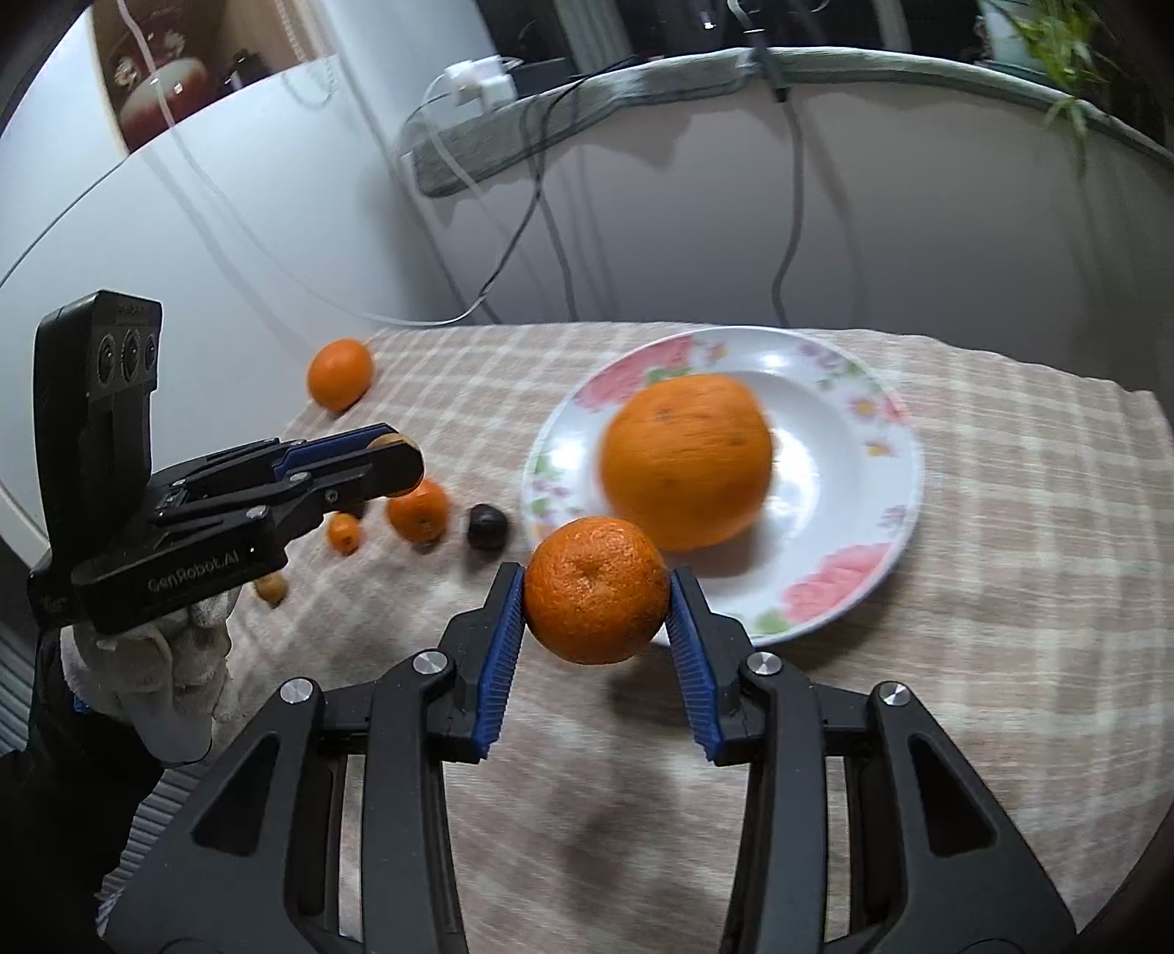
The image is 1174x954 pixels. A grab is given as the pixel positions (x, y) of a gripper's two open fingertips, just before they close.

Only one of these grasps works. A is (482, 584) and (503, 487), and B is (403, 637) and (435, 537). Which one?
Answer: A

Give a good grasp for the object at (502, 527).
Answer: [[488, 580], [494, 490]]

